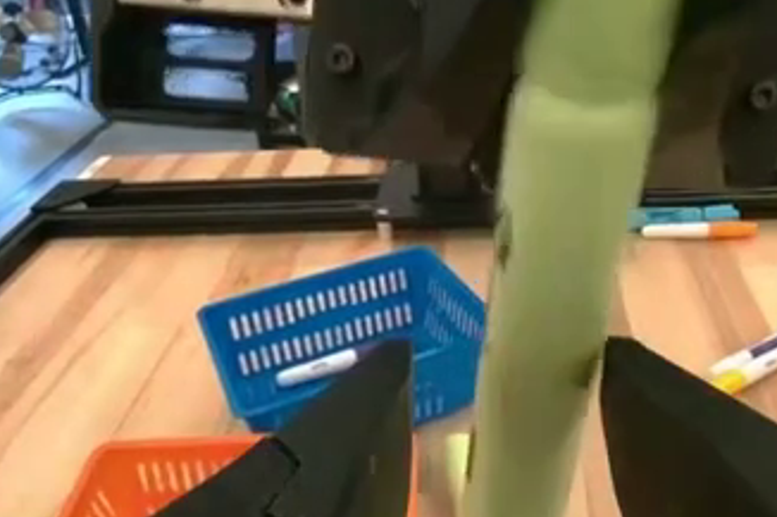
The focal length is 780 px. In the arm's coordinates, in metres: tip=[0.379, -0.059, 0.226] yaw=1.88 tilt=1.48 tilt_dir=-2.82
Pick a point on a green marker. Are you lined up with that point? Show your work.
Green marker: at (566, 210)
Going straight down, the gripper lands at: (512, 378)
Error right in the picture ~ 0.008 m
Error up in the picture ~ -0.001 m
Picture right, in the arm's axes = (cos(yaw), sin(yaw)) = (cos(1.88), sin(1.88)) = (-0.304, 0.953)
Picture up, in the arm's axes = (-sin(yaw), cos(yaw)) = (-0.953, -0.304)
Move = error right * picture right + error up * picture up = 0.008 * (-0.304, 0.953) + (-0.001) * (-0.953, -0.304) = (-0.001, 0.008) m
Goal = tip + move = (0.379, -0.059) + (-0.001, 0.008) = (0.378, -0.051) m
Length of the move = sqrt((-0.001)**2 + 0.008**2) = 0.008 m
Lined up (within 0.02 m)? 0.008 < 0.02, so yes
